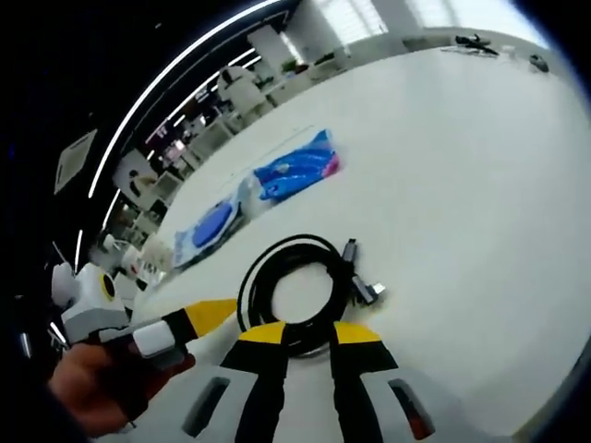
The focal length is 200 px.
the plugs at pixel <364, 288> z-depth: 0.13m
range the plugs at pixel <364, 288> to the coil at pixel <290, 292>: 0.07m
distant one of the coil at pixel <290, 292>, the point at <251, 66>: The point at <251, 66>
more remote of the point at <217, 135> and the point at <181, 369>: The point at <217, 135>
farther from camera (the point at <144, 197> vs the point at <178, 239>): The point at <144, 197>
distance from camera to the point at <308, 146>: 0.28m
